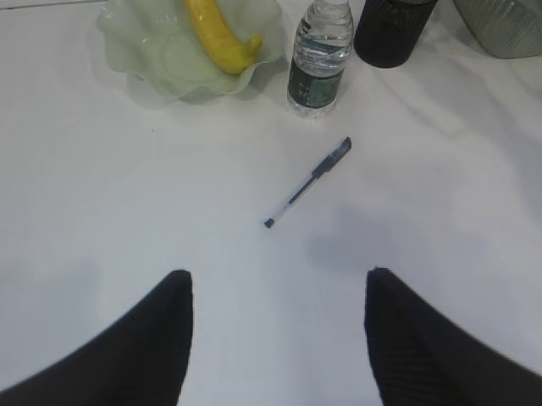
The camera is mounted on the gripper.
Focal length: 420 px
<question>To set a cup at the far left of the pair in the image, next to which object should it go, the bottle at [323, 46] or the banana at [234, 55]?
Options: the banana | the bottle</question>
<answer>the banana</answer>
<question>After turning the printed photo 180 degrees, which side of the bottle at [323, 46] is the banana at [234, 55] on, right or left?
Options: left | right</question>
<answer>right</answer>
